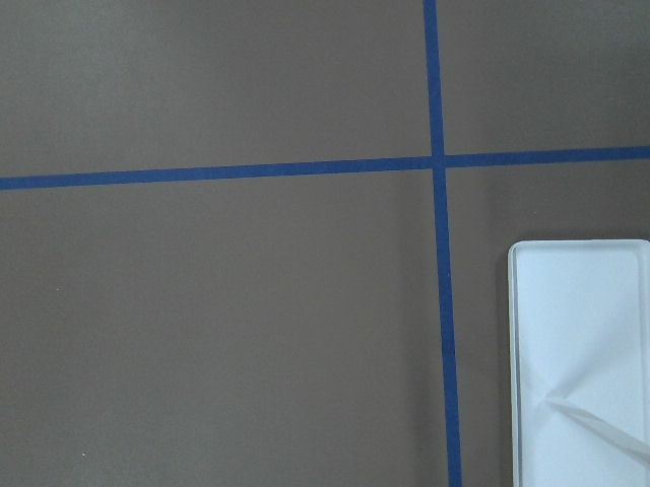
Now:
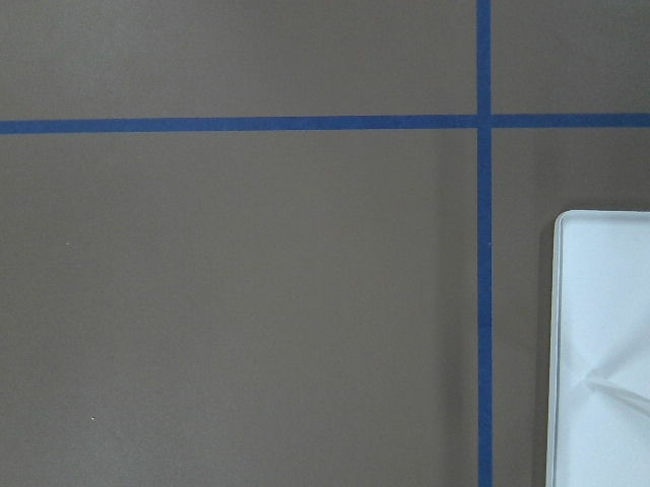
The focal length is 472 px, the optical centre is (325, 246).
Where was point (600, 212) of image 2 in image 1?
[549, 242]
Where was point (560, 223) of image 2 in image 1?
[512, 253]
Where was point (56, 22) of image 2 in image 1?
[44, 87]
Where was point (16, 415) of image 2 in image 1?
[11, 454]
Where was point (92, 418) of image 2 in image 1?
[83, 454]
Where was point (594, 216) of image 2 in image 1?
[544, 246]
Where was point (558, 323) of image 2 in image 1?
[516, 347]
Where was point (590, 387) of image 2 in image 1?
[550, 407]
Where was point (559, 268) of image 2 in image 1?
[514, 295]
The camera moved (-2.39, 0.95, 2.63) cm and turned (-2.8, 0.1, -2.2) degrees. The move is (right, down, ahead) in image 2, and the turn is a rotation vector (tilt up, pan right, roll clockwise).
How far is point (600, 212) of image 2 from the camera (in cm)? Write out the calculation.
In image 1: (549, 242)
Lens distortion: small
Without the rotation = (549, 242) rotated by (2.8, -0.1, 2.2) degrees = (549, 228)
Disparity in x = 549 − 600 = -51 px
Pixels from centre = 549 − 325 = 224 px
Depth = (focal length × move right − pixels from centre × move ahead) ÷ disparity = (472 × (-2.39) − 224 × 2.63) ÷ (-51) = (-1128.08 − 589.12) ÷ (-51) = -1717.2 ÷ (-51) = 33.7 cm
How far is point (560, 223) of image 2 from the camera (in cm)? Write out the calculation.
In image 1: (512, 253)
Lens distortion: small
Without the rotation = (512, 253) rotated by (2.8, -0.1, 2.2) degrees = (511, 237)
Disparity in x = 511 − 560 = -49 px
Pixels from centre = 511 − 325 = 186 px
Depth = (focal length × move right − pixels from centre × move ahead) ÷ disparity = (472 × (-2.39) − 186 × 2.63) ÷ (-49) = (-1128.08 − 489.18) ÷ (-49) = -1617.26 ÷ (-49) = 33.0 cm
